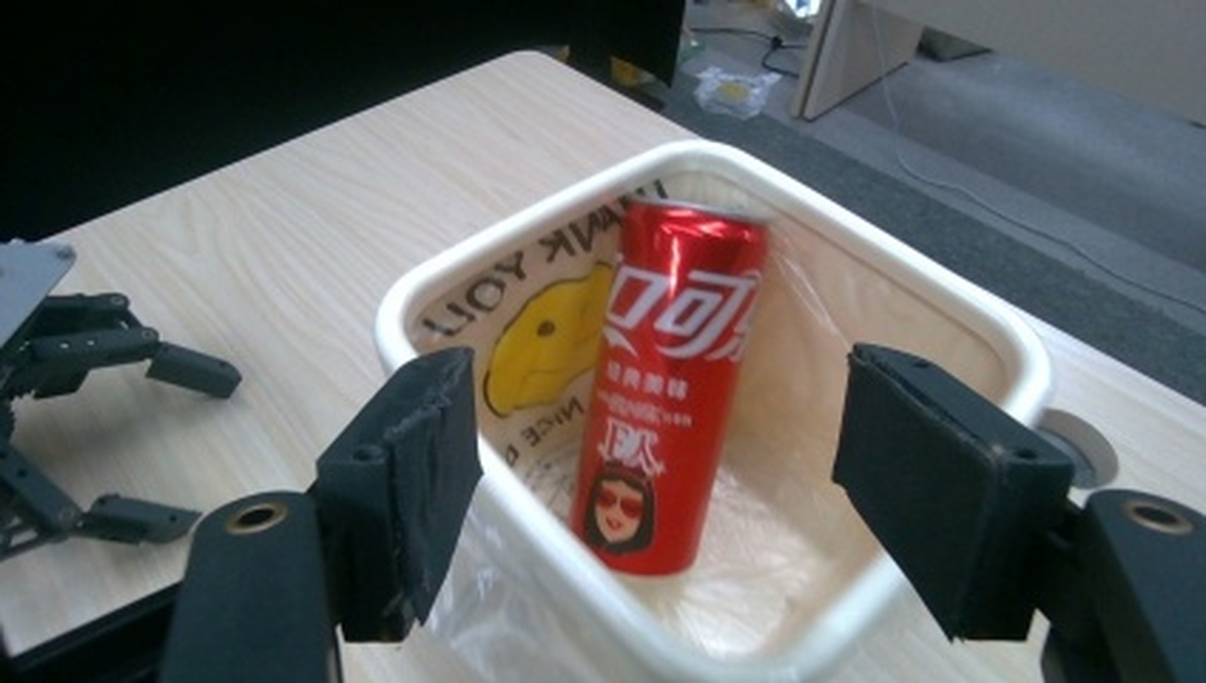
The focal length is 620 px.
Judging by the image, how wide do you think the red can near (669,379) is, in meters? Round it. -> about 0.05 meters
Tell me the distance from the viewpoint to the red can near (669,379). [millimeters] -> about 222 millimeters
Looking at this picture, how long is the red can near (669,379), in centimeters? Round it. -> about 14 centimeters
